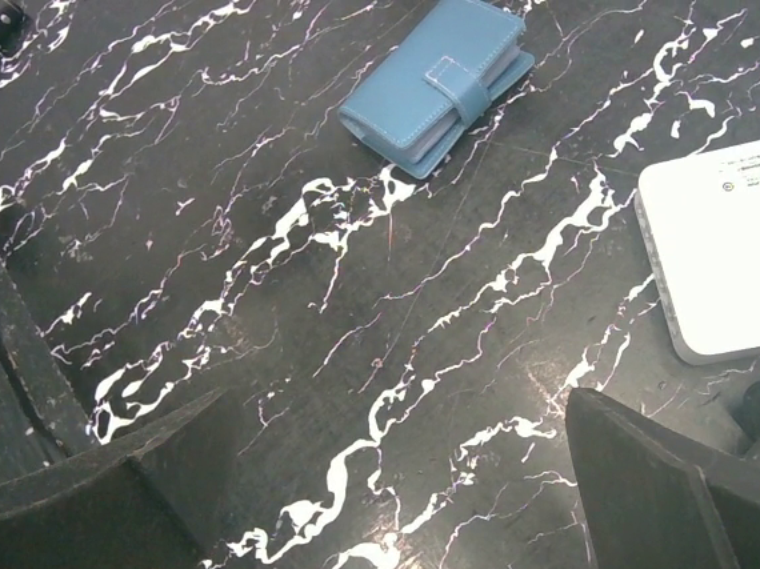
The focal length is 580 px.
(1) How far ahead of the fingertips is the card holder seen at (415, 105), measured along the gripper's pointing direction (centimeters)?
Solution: About 22.4 centimeters
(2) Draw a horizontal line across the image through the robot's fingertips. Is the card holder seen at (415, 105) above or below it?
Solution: Above
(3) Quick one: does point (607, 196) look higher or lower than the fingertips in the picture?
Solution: Higher
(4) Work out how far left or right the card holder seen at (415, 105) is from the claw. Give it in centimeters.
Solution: 0.8 centimeters to the right
